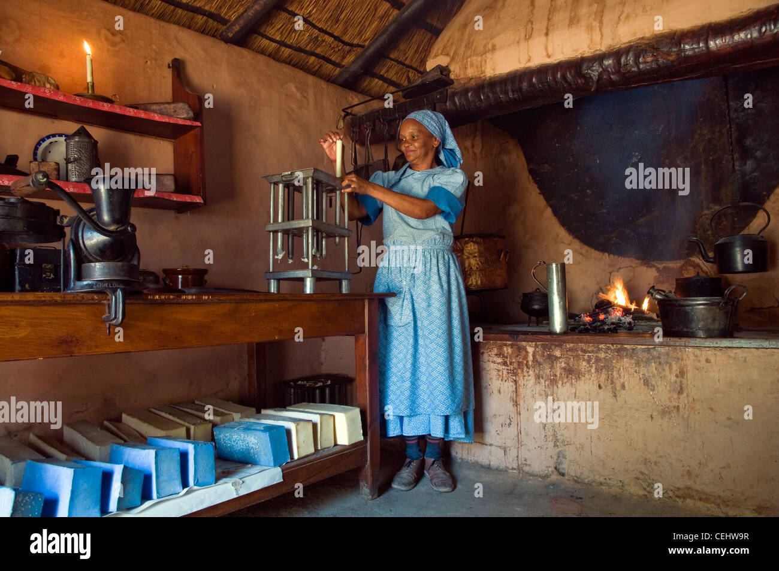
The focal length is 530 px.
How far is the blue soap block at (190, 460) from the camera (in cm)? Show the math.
Endpoints: (147, 444), (213, 444)
True span: about 24.3 cm
Span in pixels = 213 - 147 = 66 px
Distance = focal length * true span / span in pixels = 530 * 24.3 / 66 = 195.1 cm
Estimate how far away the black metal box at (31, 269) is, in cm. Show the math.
Endpoints: (8, 269), (62, 269)
True span: about 16.7 cm
Span in pixels = 62 - 8 = 54 px
Distance = focal length * true span / span in pixels = 530 * 16.7 / 54 = 163.9 cm
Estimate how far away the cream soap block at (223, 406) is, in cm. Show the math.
Endpoints: (195, 400), (254, 415)
True span: about 32.5 cm
Span in pixels = sqrt((254 - 195)^2 + (415 - 400)^2) = 61 px
Distance = focal length * true span / span in pixels = 530 * 32.5 / 61 = 282.4 cm
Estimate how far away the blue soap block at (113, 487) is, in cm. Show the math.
Endpoints: (73, 460), (140, 504)
True span: about 26.2 cm
Span in pixels = sqrt((140 - 73)^2 + (504 - 460)^2) = 80 px
Distance = focal length * true span / span in pixels = 530 * 26.2 / 80 = 173.6 cm
